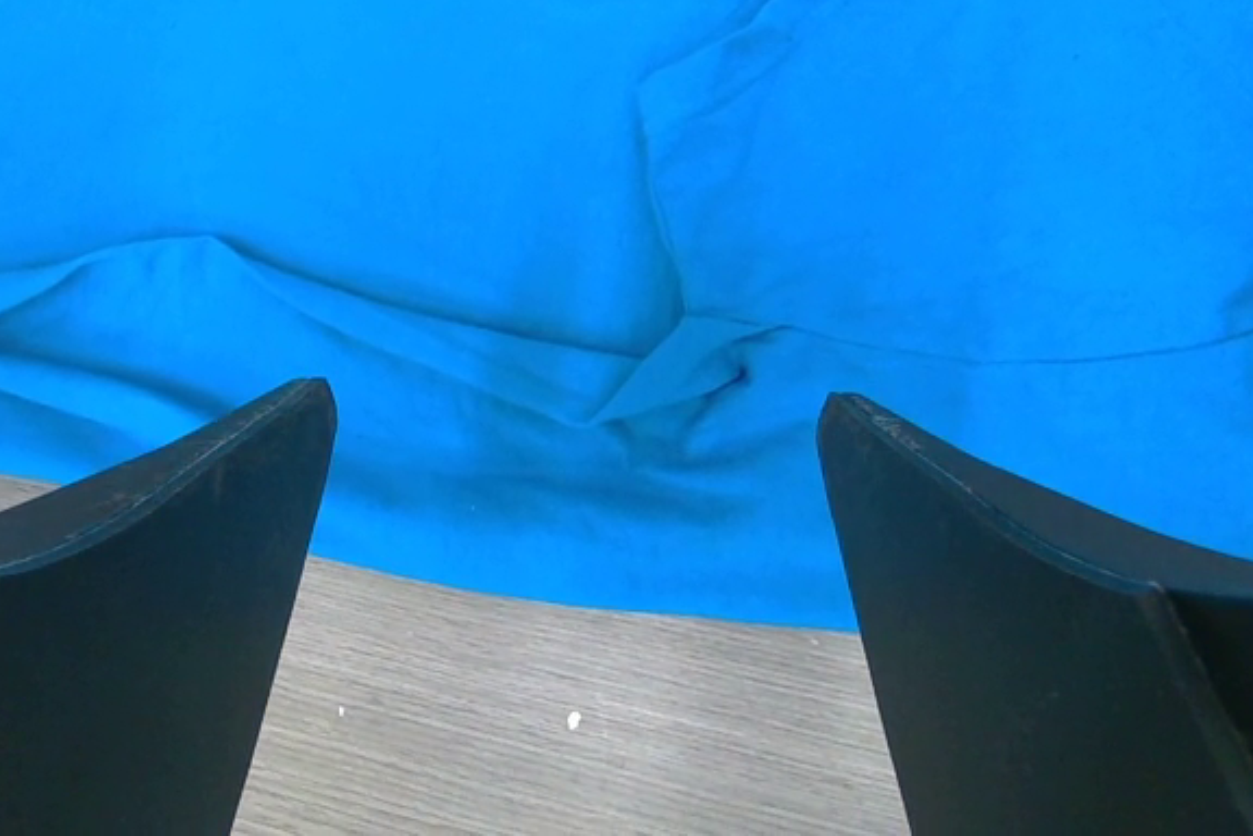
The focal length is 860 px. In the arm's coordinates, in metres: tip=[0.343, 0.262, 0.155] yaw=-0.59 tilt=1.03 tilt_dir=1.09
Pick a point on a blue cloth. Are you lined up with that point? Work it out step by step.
Blue cloth: at (599, 129)
Spot straight below the gripper: (647, 427)
Error right in the picture ≈ -0.017 m
Error up in the picture ≈ 0.101 m
Picture right, in the arm's axes = (cos(yaw), sin(yaw)) = (cos(-0.59), sin(-0.59)) = (0.831, -0.556)
Picture up, in the arm's axes = (-sin(yaw), cos(yaw)) = (0.556, 0.831)
Move = error right × picture right + error up × picture up = -0.017 × (0.831, -0.556) + 0.101 × (0.556, 0.831) = (0.042, 0.093) m
Target = tip + move = (0.343, 0.262) + (0.042, 0.093) = (0.385, 0.355) m
Distance to move = √(0.042² + 0.093²) = 0.102 m
Lined up (within 0.02 m)? 0.102 ≥ 0.02, so no
